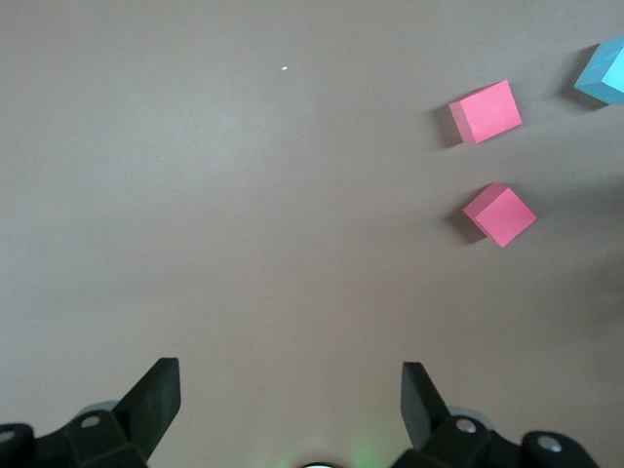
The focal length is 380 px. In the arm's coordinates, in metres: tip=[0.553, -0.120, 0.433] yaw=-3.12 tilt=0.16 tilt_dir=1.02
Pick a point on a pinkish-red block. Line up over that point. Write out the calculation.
Pinkish-red block: at (484, 114)
Where the gripper would land: (333, 215)
Gap right in the picture ~ 0.196 m
Gap up in the picture ~ 0.142 m
Picture right, in the arm's axes = (cos(yaw), sin(yaw)) = (cos(-3.12), sin(-3.12)) = (-1.000, -0.022)
Picture up, in the arm's axes = (-sin(yaw), cos(yaw)) = (0.022, -1.000)
Move = gap right * picture right + gap up * picture up = 0.196 * (-1.000, -0.022) + 0.142 * (0.022, -1.000) = (-0.193, -0.146) m
New position = tip + move = (0.553, -0.120) + (-0.193, -0.146) = (0.360, -0.266) m
Length of the move = sqrt((-0.193)**2 + (-0.146)**2) = 0.242 m
Lined up before moving (within 0.02 m)? 0.242 >= 0.02, so no
